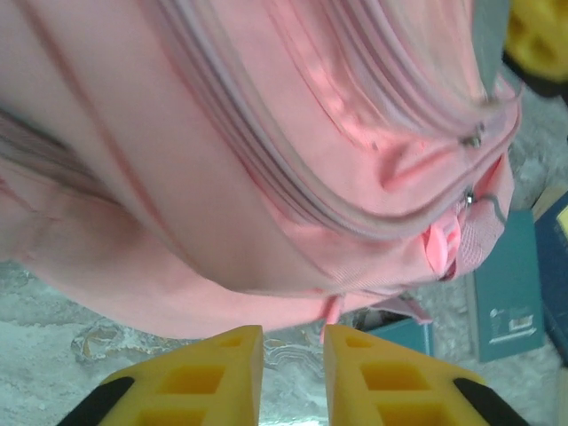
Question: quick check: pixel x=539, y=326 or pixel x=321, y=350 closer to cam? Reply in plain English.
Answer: Of pixel x=539, y=326 and pixel x=321, y=350, the shallower in depth is pixel x=321, y=350.

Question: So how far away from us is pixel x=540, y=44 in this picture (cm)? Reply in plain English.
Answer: The distance from the camera to pixel x=540, y=44 is 10.5 centimetres.

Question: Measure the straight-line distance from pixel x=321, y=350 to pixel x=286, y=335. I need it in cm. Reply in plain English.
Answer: From pixel x=321, y=350 to pixel x=286, y=335 it is 3.5 centimetres.

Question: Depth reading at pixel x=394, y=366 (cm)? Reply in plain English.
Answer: From the lens, pixel x=394, y=366 is about 7.0 centimetres away.

